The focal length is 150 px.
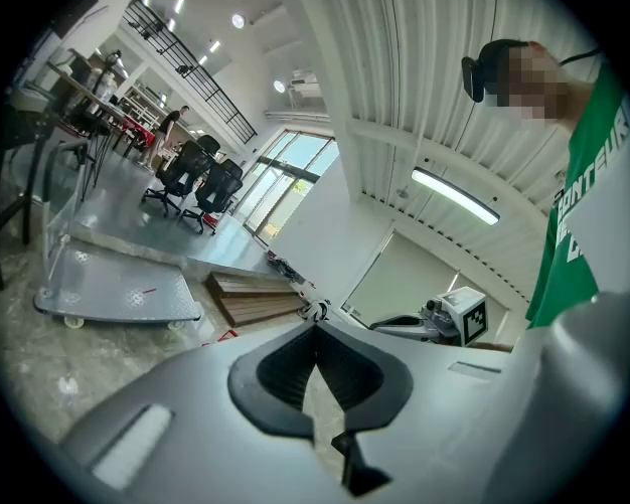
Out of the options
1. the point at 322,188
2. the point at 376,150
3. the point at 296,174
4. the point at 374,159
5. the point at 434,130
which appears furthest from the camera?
the point at 296,174

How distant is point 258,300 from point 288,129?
7.14 m

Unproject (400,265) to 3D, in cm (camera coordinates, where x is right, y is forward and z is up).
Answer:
(185.9, 308.6, -29.5)

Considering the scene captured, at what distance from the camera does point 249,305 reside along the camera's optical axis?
1713 mm

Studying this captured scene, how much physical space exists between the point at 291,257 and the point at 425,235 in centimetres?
312.7

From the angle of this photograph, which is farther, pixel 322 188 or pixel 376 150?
pixel 322 188

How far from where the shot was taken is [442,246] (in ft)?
8.94

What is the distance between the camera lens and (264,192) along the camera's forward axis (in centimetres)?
511.5

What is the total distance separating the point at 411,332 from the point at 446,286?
3.70 m

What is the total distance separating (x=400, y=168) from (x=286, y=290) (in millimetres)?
2840

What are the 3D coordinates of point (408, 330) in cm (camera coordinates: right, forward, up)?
(14.7, 20.6, -12.5)

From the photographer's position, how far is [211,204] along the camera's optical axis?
1895mm

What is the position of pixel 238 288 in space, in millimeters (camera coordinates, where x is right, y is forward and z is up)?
(-923, 1699, -440)

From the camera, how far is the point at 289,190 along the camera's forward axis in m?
4.71

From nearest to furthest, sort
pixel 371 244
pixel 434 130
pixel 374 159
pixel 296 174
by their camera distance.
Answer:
pixel 434 130 < pixel 374 159 < pixel 371 244 < pixel 296 174

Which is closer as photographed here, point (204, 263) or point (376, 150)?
point (204, 263)

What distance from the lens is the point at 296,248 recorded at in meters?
3.76

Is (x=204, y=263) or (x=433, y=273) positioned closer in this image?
(x=204, y=263)

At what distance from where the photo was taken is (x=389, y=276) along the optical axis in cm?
311.1

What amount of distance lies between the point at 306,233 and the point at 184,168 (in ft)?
9.25

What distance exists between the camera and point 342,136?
72.83 inches

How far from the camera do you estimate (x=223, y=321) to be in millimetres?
1316

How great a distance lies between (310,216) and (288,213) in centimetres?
100.2
